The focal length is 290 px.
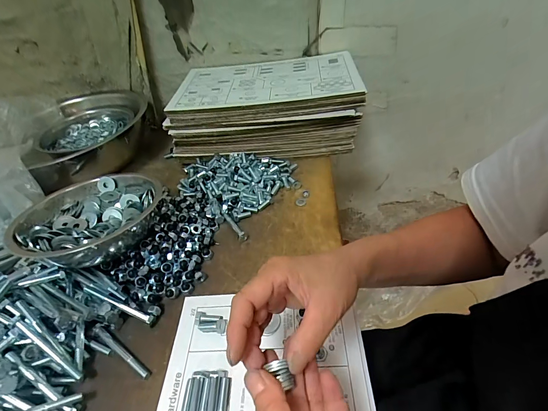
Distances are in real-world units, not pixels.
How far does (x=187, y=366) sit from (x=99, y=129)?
67.6 centimetres

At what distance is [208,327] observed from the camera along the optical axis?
372mm

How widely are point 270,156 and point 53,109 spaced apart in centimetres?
57.8

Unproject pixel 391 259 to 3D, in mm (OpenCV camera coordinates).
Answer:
(115, 53, 289)

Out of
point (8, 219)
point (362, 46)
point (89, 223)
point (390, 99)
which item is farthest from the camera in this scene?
point (390, 99)

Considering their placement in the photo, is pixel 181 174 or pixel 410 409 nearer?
pixel 410 409

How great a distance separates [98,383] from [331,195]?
1.432 ft

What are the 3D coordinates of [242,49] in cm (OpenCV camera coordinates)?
(-7.5, -37.6, 71.1)

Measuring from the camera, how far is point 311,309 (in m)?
0.226

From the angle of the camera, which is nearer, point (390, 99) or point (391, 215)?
point (390, 99)

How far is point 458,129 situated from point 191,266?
0.900 metres

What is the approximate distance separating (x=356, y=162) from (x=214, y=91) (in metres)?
0.513

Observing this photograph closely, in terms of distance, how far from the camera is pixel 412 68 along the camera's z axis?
0.776m

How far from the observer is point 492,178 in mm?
293

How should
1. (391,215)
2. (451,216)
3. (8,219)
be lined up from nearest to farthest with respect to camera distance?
1. (451,216)
2. (8,219)
3. (391,215)

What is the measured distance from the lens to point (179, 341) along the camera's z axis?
0.371 m

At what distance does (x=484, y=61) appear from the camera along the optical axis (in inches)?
30.84

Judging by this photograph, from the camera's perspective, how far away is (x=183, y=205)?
1.788 feet

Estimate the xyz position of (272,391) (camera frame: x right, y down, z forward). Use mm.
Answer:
(-1, 121, 191)

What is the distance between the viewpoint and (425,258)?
0.305 m

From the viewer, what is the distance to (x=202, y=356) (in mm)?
353

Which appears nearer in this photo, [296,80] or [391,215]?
[296,80]

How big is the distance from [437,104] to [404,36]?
253 mm
